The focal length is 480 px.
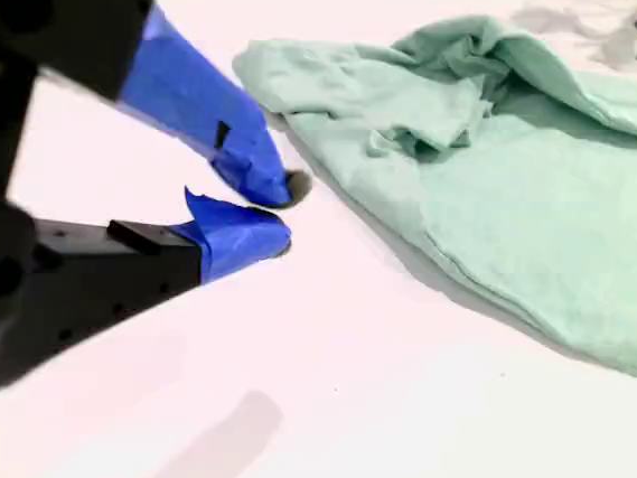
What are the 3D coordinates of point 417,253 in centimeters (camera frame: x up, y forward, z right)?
(-0.7, 19.5, 4.0)

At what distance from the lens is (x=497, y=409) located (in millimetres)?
145

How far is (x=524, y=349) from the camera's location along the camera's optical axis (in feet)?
0.516

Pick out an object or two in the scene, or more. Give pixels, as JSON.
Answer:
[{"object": "shirt", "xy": [514, 159]}]

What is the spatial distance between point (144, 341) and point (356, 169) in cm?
11.5

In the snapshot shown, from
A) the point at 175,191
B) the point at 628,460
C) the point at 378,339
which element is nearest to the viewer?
the point at 628,460

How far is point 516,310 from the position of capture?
6.51 inches

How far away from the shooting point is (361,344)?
167mm

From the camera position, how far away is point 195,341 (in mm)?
178

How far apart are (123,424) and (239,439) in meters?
0.038

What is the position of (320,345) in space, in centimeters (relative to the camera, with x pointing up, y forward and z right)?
(-4.1, 16.9, 0.1)

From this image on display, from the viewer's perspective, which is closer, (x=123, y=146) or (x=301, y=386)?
(x=301, y=386)

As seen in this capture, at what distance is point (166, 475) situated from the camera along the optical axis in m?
0.145

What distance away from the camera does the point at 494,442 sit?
0.139 metres

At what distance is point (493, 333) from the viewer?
163 millimetres

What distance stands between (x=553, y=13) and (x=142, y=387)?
0.350 meters

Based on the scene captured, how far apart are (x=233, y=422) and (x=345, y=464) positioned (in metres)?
0.037
